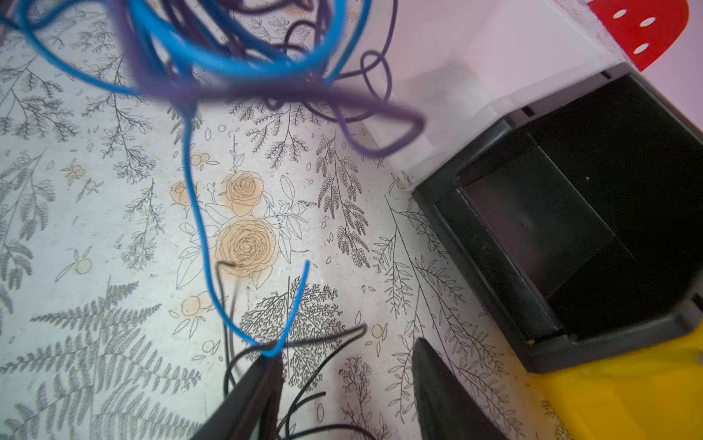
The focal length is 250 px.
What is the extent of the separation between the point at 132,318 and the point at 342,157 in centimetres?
16.8

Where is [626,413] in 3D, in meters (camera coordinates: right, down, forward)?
(0.135, 0.090, 0.119)

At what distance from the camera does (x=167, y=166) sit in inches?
7.00

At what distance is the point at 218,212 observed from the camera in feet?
0.560

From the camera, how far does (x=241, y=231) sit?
0.553 feet

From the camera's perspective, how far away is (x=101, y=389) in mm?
126

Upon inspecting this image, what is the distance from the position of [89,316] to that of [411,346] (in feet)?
0.617

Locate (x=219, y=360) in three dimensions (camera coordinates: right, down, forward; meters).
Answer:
(-0.072, 0.077, 0.139)

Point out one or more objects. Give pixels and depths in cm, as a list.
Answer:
- bare table (114, 228): 15.6 cm

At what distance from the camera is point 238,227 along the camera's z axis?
0.555 ft

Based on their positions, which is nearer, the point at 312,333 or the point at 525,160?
the point at 312,333

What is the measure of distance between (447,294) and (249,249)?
0.141 m

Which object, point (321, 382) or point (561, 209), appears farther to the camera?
point (561, 209)

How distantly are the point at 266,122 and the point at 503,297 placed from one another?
207 millimetres

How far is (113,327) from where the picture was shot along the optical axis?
0.137m

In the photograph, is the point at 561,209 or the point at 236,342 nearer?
the point at 236,342

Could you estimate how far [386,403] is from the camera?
144 mm

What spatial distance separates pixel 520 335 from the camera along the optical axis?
0.454ft
